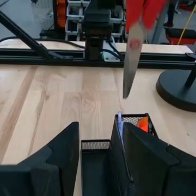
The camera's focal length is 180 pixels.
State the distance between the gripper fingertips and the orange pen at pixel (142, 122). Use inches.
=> 6.7 inches
